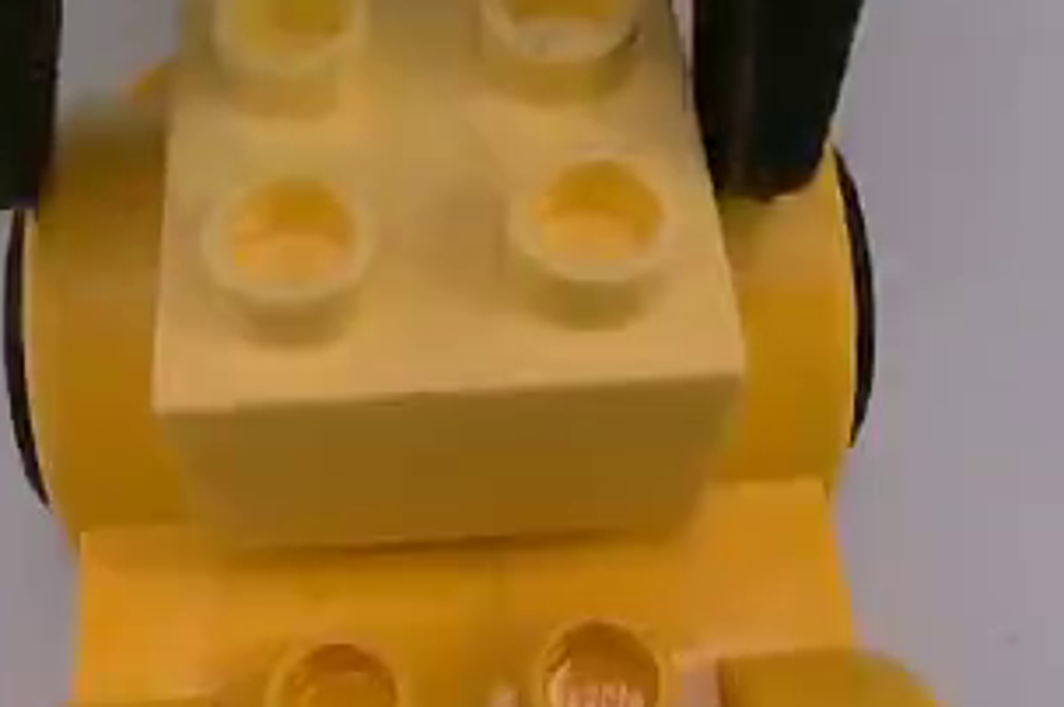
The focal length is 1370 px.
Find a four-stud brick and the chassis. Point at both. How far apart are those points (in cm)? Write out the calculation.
Four-stud brick: at (442, 425), depth ≈ 7.6 cm
Chassis: at (138, 610), depth ≈ 9.1 cm
Offset in the image plane ≈ 2.5 cm
Depth offset = 9.1 − 7.6 = 1.5 cm
Distance = √(offset in the image plane² + depth offset²) = √(2.5² + 1.5²) = 2.9 cm
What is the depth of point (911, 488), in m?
0.119
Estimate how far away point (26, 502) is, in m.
0.117
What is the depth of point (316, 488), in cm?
8.1
